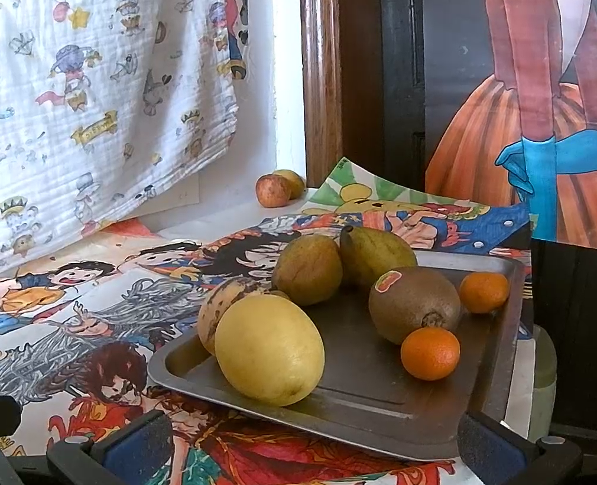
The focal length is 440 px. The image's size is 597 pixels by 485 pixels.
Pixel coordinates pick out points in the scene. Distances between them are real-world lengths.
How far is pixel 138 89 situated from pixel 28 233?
0.775 ft

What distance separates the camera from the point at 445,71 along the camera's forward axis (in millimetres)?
873

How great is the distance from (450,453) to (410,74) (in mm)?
914

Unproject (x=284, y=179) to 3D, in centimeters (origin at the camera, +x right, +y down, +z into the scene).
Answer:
(-2.4, -10.9, 76.6)

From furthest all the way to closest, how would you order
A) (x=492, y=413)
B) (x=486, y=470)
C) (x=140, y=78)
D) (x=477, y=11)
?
1. (x=477, y=11)
2. (x=140, y=78)
3. (x=492, y=413)
4. (x=486, y=470)

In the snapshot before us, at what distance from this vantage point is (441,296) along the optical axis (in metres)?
0.26

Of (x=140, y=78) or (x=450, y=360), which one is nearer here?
(x=450, y=360)

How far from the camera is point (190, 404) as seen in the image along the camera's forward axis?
0.753 feet

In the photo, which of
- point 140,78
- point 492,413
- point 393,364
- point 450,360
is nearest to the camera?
point 492,413

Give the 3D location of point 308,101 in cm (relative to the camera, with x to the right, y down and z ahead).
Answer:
(1.8, -27.1, 81.5)

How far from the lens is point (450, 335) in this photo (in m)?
0.23

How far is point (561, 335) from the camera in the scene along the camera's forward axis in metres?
0.87

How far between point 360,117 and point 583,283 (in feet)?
1.96

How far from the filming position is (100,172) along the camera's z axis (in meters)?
0.51

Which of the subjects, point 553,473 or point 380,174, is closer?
point 553,473

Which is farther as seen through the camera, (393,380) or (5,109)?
(5,109)

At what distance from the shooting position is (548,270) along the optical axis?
85.7 cm

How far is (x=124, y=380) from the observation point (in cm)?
24.1

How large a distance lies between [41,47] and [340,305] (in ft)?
1.44

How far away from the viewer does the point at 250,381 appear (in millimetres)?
205

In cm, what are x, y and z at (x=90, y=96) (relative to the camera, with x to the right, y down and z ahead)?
(-25.3, -18.6, 48.1)

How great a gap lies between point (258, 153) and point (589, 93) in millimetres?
684

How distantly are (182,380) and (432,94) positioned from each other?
862mm
